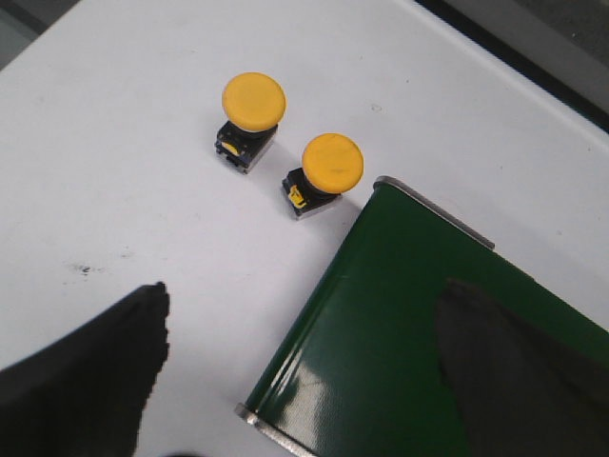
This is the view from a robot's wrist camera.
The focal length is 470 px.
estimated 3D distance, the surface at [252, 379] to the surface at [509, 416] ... 24.3 cm.
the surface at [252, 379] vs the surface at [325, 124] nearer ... The surface at [252, 379].
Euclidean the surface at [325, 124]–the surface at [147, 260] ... 16.8 cm.
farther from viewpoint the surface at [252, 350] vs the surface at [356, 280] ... The surface at [252, 350].
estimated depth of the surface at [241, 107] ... 27.5 cm.
